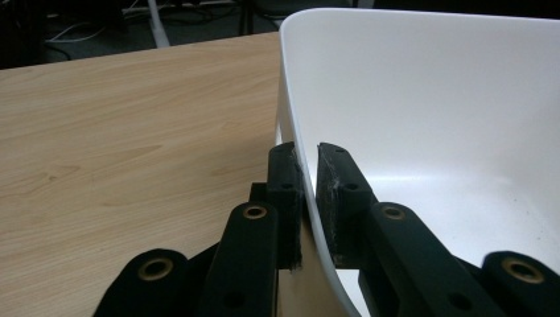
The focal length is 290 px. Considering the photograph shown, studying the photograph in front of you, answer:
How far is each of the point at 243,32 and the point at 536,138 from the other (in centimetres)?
112.6

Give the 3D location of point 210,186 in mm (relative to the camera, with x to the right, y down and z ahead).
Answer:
(-62, 25, 255)

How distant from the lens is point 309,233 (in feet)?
0.26

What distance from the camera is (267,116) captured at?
32.5cm

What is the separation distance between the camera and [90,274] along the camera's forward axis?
0.20 m

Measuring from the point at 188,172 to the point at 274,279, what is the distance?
0.23m

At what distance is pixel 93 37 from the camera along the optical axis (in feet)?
5.09

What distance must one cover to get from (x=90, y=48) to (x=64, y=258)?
166.8 centimetres

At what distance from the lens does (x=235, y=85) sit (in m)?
0.36

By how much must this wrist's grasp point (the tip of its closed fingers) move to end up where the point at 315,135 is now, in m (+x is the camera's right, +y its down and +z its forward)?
(0.018, -0.026, 0.112)

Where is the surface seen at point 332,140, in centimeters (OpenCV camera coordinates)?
(4.2, -1.5, 23.4)

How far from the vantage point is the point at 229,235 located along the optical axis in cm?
6.4

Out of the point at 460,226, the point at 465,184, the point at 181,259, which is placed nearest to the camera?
the point at 181,259

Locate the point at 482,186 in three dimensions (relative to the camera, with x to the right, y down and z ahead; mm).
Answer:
(188, 26, 264)

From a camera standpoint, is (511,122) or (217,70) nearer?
(511,122)

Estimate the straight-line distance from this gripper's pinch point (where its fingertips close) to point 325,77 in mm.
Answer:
116

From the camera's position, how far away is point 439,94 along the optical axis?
22.5 centimetres

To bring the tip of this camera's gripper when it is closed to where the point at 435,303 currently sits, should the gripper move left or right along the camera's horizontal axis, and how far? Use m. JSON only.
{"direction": "right", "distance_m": 0.016}

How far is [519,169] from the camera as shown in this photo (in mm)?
257

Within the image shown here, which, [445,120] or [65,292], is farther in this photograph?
[445,120]

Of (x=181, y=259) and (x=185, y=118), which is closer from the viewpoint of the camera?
(x=181, y=259)

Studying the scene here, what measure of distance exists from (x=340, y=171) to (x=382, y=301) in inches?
1.40

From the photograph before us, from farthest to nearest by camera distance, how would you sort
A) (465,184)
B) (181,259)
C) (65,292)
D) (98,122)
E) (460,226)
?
(98,122) > (465,184) > (460,226) > (65,292) > (181,259)

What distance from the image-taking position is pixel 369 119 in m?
0.23

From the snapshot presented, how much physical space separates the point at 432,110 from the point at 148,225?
0.25 m

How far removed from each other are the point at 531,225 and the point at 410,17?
203mm

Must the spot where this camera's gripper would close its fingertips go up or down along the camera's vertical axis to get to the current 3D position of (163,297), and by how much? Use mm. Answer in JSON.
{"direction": "down", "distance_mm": 18}
